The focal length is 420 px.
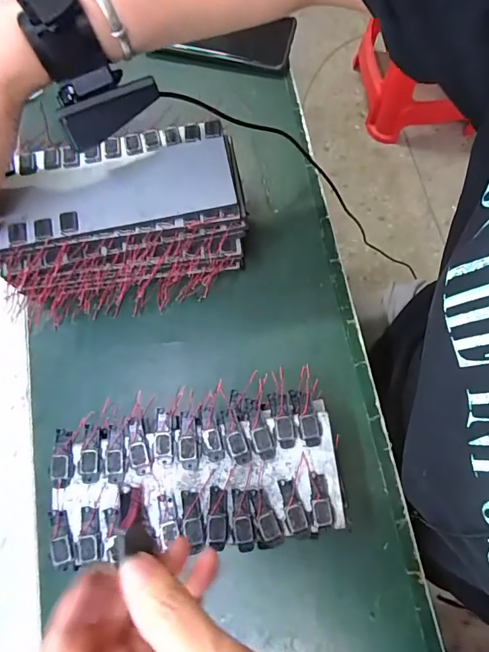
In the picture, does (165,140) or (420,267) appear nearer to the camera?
(165,140)

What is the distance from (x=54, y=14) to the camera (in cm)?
23.6

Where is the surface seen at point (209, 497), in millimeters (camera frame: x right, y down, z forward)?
(-24, 120, 294)

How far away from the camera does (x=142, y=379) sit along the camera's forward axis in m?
0.385

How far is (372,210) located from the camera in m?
1.185

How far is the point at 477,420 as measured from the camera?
0.730ft

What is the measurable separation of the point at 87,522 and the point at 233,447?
11.0cm

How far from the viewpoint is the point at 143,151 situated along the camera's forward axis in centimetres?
34.9

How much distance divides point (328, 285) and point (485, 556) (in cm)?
24.9

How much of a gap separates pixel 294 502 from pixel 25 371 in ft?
0.870

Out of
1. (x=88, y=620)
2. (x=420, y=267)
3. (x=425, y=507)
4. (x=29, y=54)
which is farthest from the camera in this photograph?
(x=420, y=267)

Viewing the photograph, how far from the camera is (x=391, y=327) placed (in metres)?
0.478

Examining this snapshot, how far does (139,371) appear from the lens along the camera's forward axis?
387 millimetres

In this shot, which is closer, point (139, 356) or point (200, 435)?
point (200, 435)

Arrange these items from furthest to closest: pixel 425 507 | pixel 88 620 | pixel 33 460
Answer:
pixel 33 460, pixel 425 507, pixel 88 620

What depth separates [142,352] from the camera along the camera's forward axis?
391 millimetres

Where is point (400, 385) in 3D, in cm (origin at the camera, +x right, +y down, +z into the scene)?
(16.5, 6.3, 42.6)

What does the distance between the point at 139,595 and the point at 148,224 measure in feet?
0.829

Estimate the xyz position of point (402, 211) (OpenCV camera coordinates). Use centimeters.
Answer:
(45.5, -32.9, 116.8)

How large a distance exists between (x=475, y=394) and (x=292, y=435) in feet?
0.416

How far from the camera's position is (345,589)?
325 millimetres

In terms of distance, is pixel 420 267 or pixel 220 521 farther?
pixel 420 267

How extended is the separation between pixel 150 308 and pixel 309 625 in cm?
29.5
